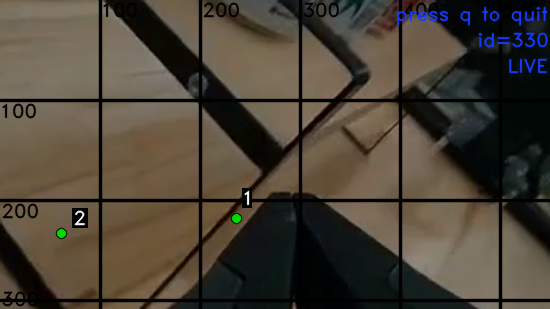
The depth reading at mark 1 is 37 cm.
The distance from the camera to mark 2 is 27 cm.
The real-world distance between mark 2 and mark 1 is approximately 13 cm.
